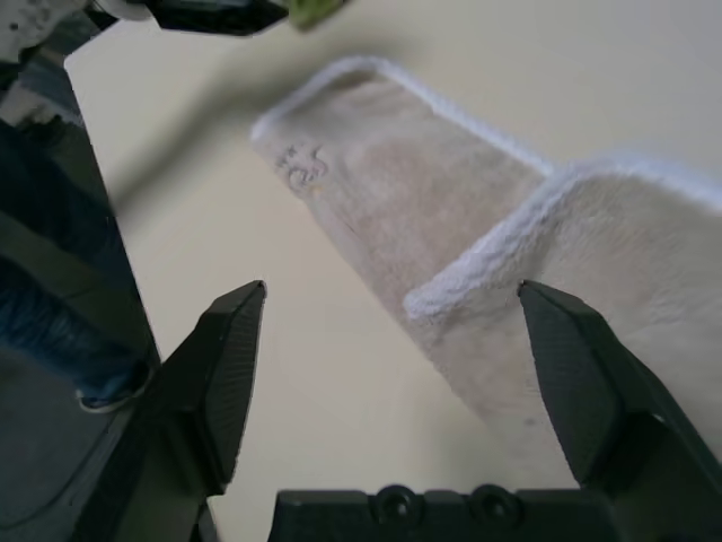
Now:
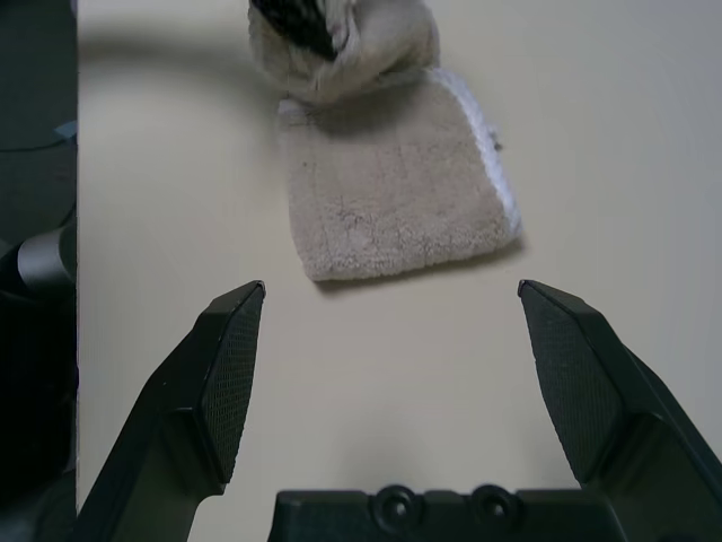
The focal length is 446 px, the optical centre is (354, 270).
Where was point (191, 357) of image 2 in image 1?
on the gripper
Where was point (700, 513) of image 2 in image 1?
on the gripper
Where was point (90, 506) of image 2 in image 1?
on the gripper
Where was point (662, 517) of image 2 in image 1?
on the gripper
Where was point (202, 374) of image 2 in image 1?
on the gripper
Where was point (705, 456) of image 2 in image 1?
on the gripper
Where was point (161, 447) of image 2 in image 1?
on the gripper
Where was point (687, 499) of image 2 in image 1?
on the gripper
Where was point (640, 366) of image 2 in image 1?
on the gripper
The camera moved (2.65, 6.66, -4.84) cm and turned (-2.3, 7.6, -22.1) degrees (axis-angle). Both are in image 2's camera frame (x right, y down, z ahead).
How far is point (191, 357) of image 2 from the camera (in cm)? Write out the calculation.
Same point in image 1: it moves with the camera, so can't triangulate
Estimated depth ≈ 8.8 cm
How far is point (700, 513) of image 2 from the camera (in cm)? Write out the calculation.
Same point in image 1: it moves with the camera, so can't triangulate
Estimated depth ≈ 6.5 cm
